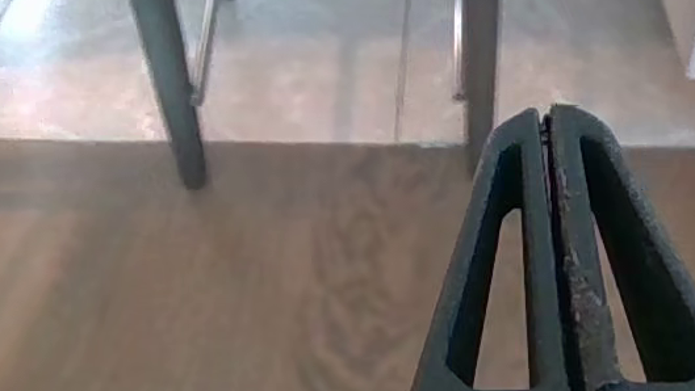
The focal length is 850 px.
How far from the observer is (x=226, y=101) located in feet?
3.770

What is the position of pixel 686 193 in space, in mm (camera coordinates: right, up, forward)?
(403, 1, 962)

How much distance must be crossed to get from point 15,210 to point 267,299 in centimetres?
33.6

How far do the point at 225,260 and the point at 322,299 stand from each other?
12.4cm

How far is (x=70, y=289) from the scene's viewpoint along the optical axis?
95.8cm

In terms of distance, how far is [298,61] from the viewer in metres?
1.201

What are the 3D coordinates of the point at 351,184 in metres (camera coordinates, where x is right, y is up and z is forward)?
(0.009, 0.013, 1.024)

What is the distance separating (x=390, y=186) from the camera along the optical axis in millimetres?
1015

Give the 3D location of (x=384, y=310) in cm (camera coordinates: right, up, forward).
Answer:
(4.2, -12.0, 89.6)

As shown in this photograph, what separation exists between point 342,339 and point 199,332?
0.147 m

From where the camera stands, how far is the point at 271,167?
1058 mm

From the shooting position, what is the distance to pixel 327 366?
2.808 feet

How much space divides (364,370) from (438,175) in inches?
10.94

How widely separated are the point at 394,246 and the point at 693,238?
339 mm

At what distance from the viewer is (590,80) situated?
1.119m

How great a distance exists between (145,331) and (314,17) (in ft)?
1.840

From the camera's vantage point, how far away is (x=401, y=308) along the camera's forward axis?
2.930ft

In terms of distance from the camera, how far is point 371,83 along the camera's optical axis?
115.2cm
